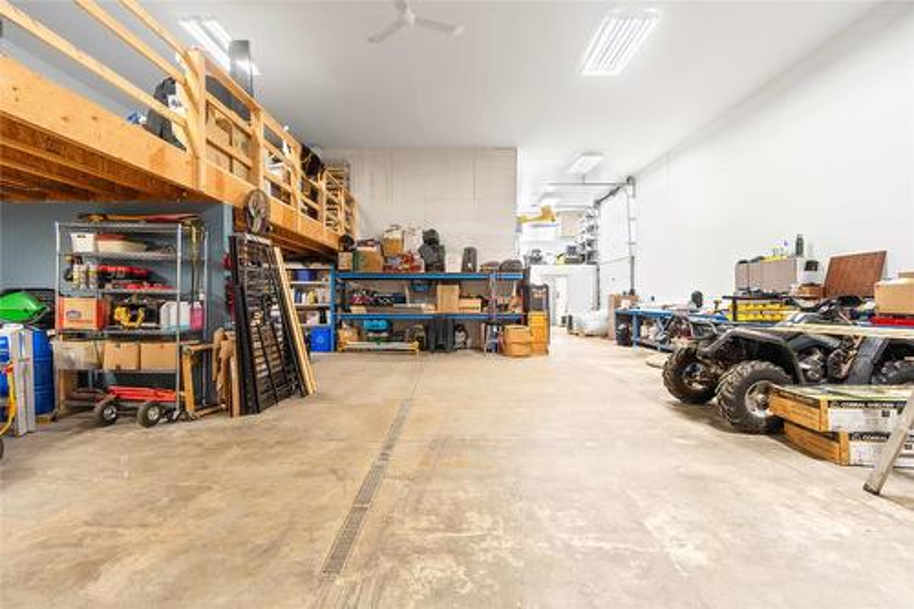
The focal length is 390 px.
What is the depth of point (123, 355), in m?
3.729
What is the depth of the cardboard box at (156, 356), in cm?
373.3
